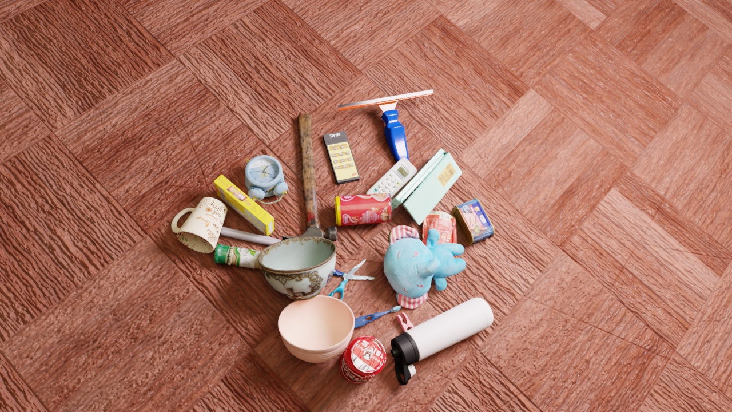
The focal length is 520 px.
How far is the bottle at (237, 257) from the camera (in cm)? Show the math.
Opposite edges: (214, 252), (257, 260)
True size: about 9.4 cm
Size in the image = sqrt((257 - 214)^2 + (260 - 252)^2) = 44 px
Depth = focal length * true size / size in the image = 520 * 9.4 / 44 = 111.1 cm
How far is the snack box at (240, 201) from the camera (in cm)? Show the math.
Opposite edges: (214, 180), (274, 230)
True size: about 16.9 cm
Size in the image = sqrt((274 - 214)^2 + (230 - 180)^2) = 78 px
Depth = focal length * true size / size in the image = 520 * 16.9 / 78 = 112.7 cm
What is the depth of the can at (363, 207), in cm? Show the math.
Opposite edges: (335, 212), (392, 207)
True size: about 12.7 cm
Size in the image = sqrt((392 - 335)^2 + (212 - 207)^2) = 57 px
Depth = focal length * true size / size in the image = 520 * 12.7 / 57 = 115.9 cm
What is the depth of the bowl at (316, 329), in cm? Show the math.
Opposite edges: (277, 327), (354, 327)
True size: about 15.1 cm
Size in the image = 354 - 277 = 77 px
Depth = focal length * true size / size in the image = 520 * 15.1 / 77 = 102.0 cm
